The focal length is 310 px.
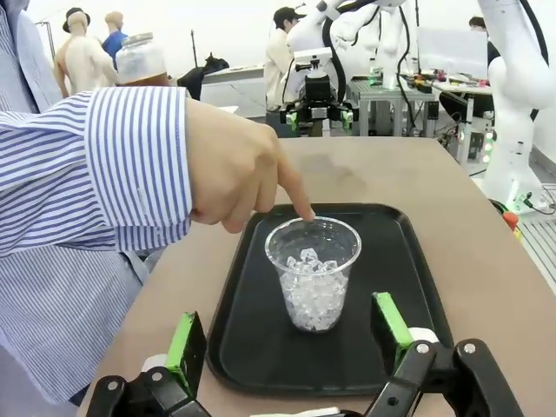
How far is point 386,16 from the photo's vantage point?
1.967 meters

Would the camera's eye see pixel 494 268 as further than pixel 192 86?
No

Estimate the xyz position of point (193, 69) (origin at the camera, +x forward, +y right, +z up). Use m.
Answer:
(2.994, -0.992, 1.681)

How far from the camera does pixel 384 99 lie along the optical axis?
7.060 feet

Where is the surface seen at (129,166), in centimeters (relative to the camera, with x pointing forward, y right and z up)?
(15.4, -8.4, 3.2)

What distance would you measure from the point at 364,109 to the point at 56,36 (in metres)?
3.729

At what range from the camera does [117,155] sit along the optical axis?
0.150 meters

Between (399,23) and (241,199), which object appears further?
(399,23)

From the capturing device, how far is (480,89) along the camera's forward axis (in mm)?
2021

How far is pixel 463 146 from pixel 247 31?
2.797 metres

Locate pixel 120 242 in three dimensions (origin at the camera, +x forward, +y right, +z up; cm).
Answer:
(18.5, -10.8, -1.1)

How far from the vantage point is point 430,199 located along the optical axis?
21.93 inches

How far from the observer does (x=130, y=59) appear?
768mm

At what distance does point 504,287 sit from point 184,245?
0.495 meters

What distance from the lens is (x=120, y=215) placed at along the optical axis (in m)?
0.164

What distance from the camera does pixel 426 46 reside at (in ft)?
6.887

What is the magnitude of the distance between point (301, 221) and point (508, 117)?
663 millimetres

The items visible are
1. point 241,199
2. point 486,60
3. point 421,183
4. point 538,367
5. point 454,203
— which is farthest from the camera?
point 486,60

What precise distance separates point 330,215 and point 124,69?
76.6 centimetres

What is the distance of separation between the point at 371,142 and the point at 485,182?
34.5cm

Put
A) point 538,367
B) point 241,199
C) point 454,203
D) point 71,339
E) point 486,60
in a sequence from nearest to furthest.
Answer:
point 241,199, point 538,367, point 71,339, point 454,203, point 486,60

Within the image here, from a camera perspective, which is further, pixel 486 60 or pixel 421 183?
pixel 486 60

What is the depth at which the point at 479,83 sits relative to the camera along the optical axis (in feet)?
6.748
